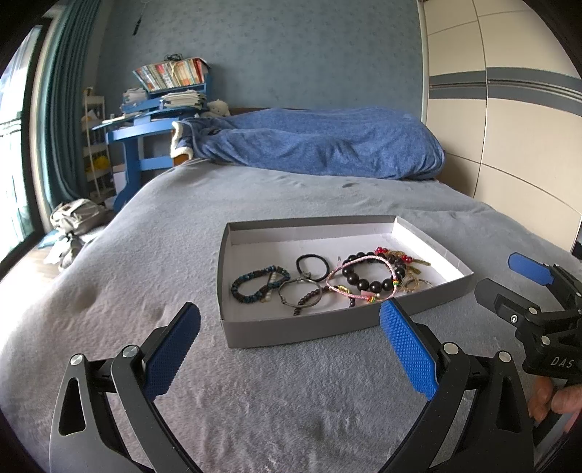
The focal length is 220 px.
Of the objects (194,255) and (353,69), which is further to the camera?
(353,69)

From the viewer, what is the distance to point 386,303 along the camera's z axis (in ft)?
0.341

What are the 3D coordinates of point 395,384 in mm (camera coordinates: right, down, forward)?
(82, 113, 136)

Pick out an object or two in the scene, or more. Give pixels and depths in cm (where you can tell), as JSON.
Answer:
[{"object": "pink cord bracelet", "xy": [364, 262]}, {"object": "rolled blue duvet", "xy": [320, 146], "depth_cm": 97.5}, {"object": "thin metal bangle", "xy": [300, 293]}, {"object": "shallow grey cardboard tray", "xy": [291, 329], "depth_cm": 16.5}, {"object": "wardrobe", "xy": [509, 109]}, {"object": "black hair tie", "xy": [312, 267]}]

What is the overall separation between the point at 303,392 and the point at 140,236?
34.0 cm

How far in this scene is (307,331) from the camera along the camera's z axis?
17.0cm

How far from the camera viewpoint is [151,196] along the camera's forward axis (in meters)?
0.494

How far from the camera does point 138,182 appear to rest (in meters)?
1.569

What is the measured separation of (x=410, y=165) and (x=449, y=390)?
3.599 feet

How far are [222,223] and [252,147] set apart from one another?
69.3 centimetres

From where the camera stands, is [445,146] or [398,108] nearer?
[445,146]

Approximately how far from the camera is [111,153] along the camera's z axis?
4.734 feet

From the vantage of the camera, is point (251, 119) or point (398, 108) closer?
point (251, 119)

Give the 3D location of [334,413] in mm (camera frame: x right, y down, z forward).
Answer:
(30, 120, 119)

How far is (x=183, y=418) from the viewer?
0.340 feet

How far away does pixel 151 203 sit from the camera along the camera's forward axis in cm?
46.3

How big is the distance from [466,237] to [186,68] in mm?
1907

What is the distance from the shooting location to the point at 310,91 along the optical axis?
4.948 ft
